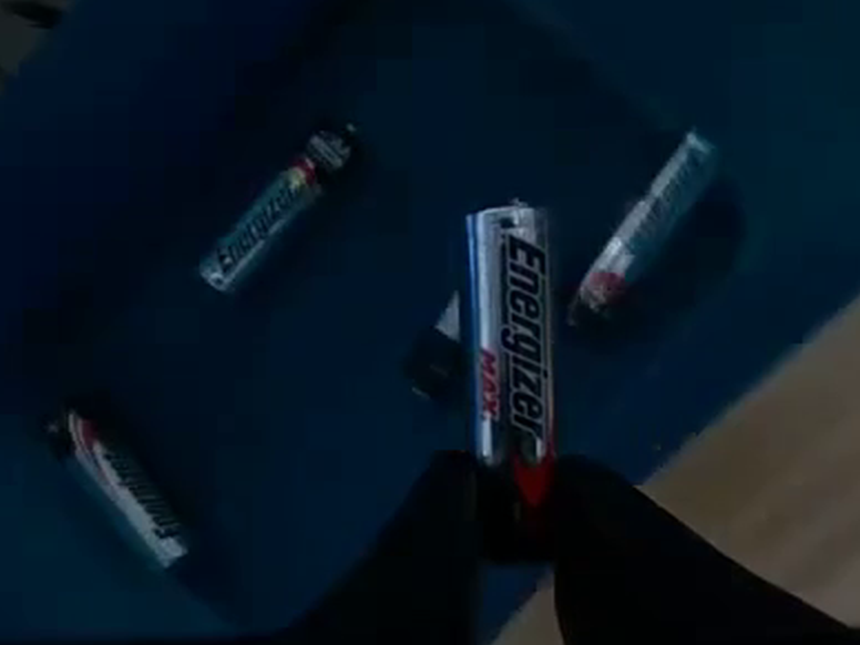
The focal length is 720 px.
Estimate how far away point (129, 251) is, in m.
0.168
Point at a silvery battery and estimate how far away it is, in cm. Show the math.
Location: (508, 249)
Edge pixels: (504, 207), (511, 482)
Span in the image = √((511 − 504)² + (482 − 207)²) = 275 px
Physical span ≈ 3.7 cm
Depth = focal length × physical span ÷ span in the image = 720 × 3.7 ÷ 275 = 9.7 cm
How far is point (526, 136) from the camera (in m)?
0.159
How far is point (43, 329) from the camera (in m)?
0.171
